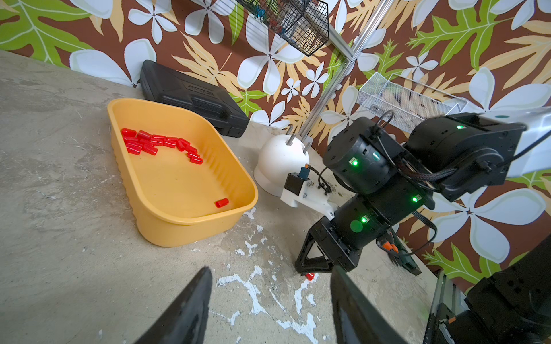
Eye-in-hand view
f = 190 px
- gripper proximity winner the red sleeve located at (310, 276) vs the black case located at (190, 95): red sleeve
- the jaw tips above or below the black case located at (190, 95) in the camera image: below
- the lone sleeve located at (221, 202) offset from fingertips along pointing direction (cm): 20.3
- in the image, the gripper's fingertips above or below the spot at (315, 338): above
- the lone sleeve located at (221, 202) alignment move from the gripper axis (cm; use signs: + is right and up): -8.6, -10.6
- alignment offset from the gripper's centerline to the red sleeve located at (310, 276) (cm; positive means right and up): 6.0, -20.4
